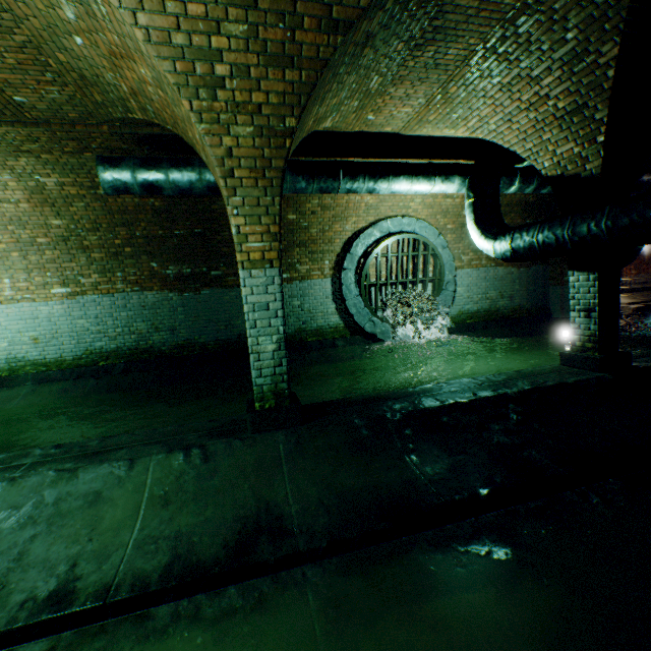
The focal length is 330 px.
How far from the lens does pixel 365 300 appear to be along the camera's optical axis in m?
8.83

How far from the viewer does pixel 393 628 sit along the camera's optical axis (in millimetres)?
1884

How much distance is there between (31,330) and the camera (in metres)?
7.30

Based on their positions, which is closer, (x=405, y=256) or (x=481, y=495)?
(x=481, y=495)

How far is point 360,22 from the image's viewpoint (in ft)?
9.76

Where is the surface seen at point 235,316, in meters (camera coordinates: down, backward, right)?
(-0.22, -8.36, -2.31)

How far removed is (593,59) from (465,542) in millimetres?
5260

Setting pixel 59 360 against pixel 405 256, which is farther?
pixel 405 256

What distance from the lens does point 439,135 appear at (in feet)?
20.8

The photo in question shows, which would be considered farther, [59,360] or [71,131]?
[59,360]

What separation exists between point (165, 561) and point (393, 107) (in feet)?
21.0

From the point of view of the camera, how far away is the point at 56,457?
11.2ft

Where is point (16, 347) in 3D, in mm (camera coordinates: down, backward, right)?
(488, -7266, -6891)

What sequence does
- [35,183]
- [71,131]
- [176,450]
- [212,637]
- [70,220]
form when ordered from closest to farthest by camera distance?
[212,637]
[176,450]
[71,131]
[35,183]
[70,220]

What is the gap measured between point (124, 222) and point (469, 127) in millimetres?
7173

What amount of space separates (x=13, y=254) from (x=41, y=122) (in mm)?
3587

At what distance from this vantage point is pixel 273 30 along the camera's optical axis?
2779mm

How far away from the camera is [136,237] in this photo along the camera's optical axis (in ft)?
24.5

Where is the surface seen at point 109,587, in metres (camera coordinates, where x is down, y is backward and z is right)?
(1.74, -2.16, -1.44)

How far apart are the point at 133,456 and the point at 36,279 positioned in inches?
252

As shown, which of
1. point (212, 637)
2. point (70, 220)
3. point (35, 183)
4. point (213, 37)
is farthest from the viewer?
point (70, 220)

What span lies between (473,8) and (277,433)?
16.5 feet

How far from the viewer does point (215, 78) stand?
9.55ft
